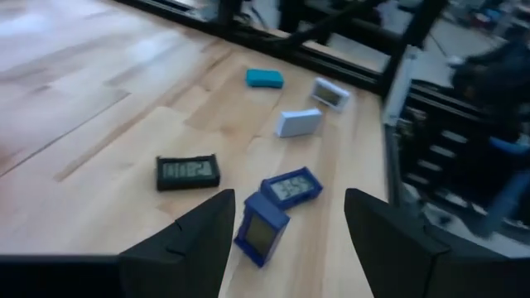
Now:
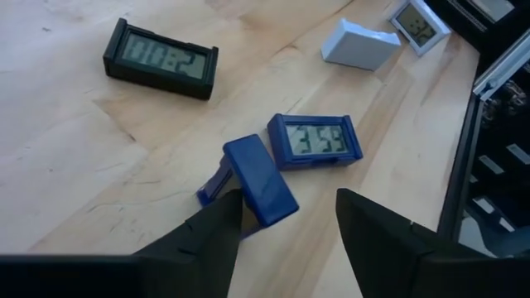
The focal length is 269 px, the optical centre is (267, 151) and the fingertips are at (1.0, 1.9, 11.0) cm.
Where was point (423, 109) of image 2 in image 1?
[354, 145]
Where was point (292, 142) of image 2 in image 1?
[277, 193]
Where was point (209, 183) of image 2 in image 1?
[239, 229]
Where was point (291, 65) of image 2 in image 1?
[261, 147]
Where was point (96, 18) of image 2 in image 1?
[139, 160]
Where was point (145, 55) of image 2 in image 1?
[176, 172]
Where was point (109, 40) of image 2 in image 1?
[153, 171]
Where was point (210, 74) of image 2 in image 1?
[216, 170]
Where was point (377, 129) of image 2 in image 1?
[328, 168]
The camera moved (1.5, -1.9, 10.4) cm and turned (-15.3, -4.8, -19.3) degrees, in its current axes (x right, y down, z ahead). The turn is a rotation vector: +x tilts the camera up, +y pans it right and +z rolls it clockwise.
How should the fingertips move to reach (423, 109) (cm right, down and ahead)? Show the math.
Same point in image 1: (354, 145)
Lens distortion: small, but the point shifts too little to triangulate reliably
Estimated depth ≈ 26.7 cm
Right of the camera = (x - centre x) × depth / focal length = (423 - 267) × 26.7 / 269 = 15.5 cm
Down from the camera = (y - centre y) × depth / focal length = (109 - 151) × 26.7 / 269 = -4.2 cm
From the fingertips = (right, down, depth) - fingertips = (15.5, -4.2, 26.7) - (1.0, 1.9, 11.0) = (14.5, -6.1, 15.7) cm
Between the fingers? no
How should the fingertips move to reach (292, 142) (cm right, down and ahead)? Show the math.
Same point in image 1: (277, 193)
Lens distortion: small
Corrected for the turn = (277, 193) rotated by (15.3, 4.8, 19.3) degrees = (297, 127)
Disparity in y = 127 - 142 = -15 px
Pixels from centre = 127 - 151 = -24 px
Depth = (focal length × move down - pixels from centre × move ahead) / disparity = (269 × (-1.9) - (-24) × 10.4) / (-15) = (-511.1 - (-249.6)) / (-15) = -261.5 / (-15) = 17.4 cm
Right of the camera = (x - centre x) × depth / focal length = (292 - 267) × 17.4 / 269 = 1.6 cm
Down from the camera = (y - centre y) × depth / focal length = (142 - 151) × 17.4 / 269 = -0.6 cm
From the fingertips = (right, down, depth) - fingertips = (1.6, -0.6, 17.4) - (1.0, 1.9, 11.0) = (0.6, -2.5, 6.4) cm
Between the fingers? no
